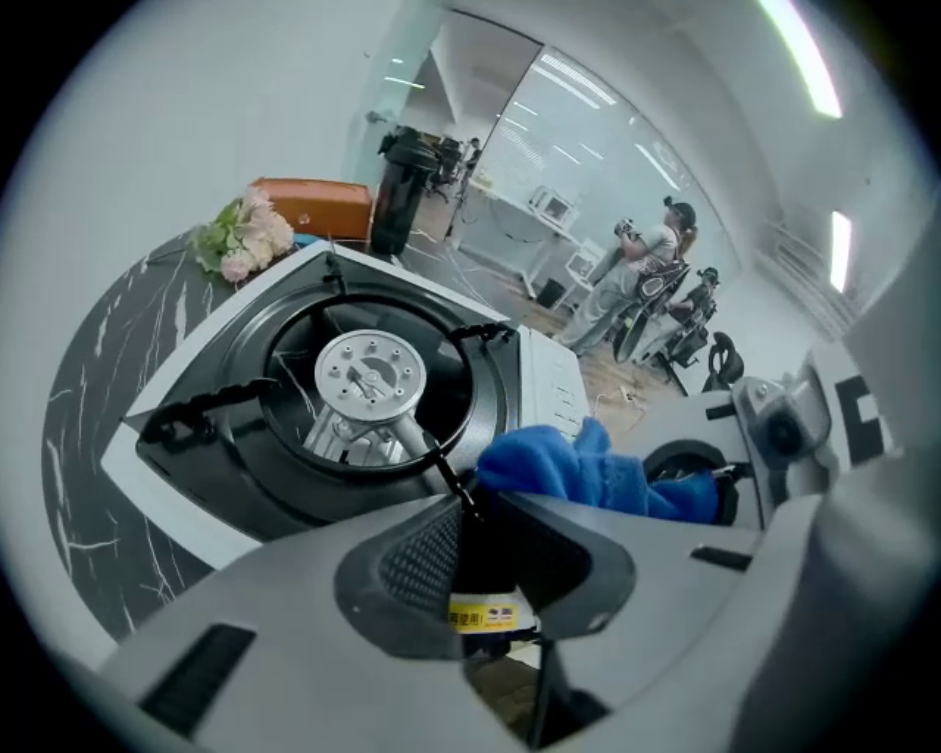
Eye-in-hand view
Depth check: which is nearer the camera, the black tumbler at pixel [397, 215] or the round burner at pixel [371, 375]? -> I'd say the round burner.
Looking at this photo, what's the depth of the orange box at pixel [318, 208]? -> It's roughly 28.5 centimeters from the lens.
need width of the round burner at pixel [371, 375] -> It's about 6.6 centimeters across.
